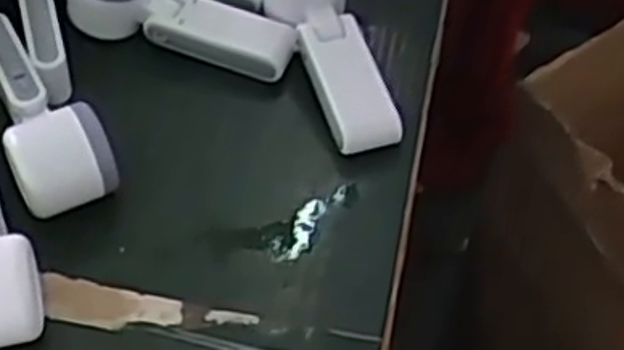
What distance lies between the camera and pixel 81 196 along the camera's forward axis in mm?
568

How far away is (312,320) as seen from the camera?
537mm

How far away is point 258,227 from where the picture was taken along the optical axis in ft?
1.89

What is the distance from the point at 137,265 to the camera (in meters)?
0.55

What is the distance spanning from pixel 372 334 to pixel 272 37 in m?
0.23

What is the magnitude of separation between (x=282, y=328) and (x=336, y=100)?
6.39 inches

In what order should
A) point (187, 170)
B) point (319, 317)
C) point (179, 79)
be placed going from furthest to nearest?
point (179, 79), point (187, 170), point (319, 317)

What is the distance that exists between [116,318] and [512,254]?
485mm

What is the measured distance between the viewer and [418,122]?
63.2 centimetres

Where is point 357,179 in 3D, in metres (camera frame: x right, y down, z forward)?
(0.029, 0.003, 0.609)

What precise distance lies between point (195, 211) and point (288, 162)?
0.07 meters

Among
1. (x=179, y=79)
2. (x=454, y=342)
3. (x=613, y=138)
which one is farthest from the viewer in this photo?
(x=613, y=138)

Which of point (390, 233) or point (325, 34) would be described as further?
point (325, 34)

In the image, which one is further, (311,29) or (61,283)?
(311,29)

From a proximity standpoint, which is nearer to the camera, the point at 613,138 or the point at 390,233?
the point at 390,233

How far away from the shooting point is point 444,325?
95.5 centimetres

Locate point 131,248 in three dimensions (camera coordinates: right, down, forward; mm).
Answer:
(-108, 44, 561)

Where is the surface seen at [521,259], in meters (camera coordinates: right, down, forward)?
(0.199, 0.080, 0.919)

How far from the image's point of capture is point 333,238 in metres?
0.57

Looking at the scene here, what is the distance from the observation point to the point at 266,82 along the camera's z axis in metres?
0.66

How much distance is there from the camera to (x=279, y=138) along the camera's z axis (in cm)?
63.4

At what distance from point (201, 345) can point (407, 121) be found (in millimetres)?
206

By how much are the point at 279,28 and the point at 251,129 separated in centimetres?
7.4
